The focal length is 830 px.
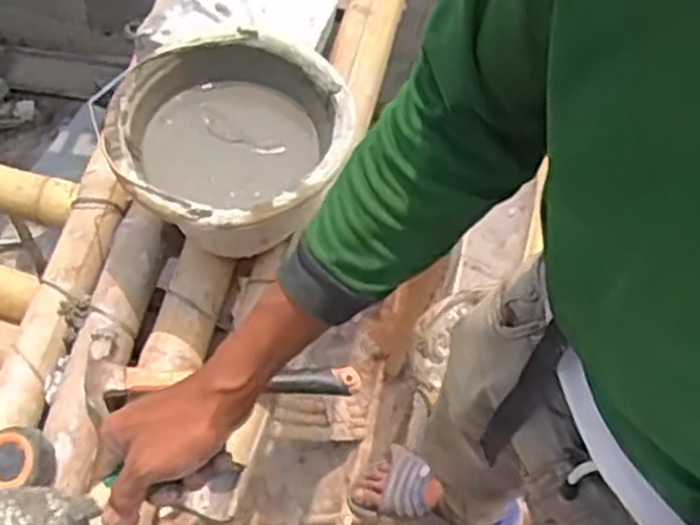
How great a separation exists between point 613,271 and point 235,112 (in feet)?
2.000

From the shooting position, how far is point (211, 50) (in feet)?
2.949

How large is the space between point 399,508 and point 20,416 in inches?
30.08

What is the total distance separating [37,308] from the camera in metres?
0.902

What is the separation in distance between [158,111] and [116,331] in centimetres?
24.5

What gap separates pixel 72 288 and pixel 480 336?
473 millimetres

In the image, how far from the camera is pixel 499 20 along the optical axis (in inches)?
16.22

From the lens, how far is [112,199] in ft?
3.191

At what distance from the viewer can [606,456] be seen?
55.6 centimetres

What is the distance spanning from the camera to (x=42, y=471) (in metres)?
0.770

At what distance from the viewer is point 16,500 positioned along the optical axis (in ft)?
2.061

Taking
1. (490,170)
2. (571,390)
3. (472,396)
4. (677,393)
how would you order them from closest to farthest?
(677,393) < (490,170) < (571,390) < (472,396)

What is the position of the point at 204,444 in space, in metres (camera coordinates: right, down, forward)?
(-0.099, 0.123, 0.558)

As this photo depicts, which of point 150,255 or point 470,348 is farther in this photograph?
point 150,255

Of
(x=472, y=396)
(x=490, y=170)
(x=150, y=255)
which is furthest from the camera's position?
(x=150, y=255)

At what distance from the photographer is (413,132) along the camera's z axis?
1.653 ft

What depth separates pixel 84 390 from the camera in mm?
843

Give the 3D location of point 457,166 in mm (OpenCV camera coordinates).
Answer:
(64, -59, 507)

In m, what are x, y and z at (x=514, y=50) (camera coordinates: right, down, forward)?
(0.080, -0.105, 0.413)

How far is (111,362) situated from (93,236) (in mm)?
169

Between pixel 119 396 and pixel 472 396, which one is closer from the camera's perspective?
pixel 472 396

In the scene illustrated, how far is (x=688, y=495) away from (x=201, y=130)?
23.64 inches

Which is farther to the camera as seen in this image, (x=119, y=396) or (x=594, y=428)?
(x=119, y=396)
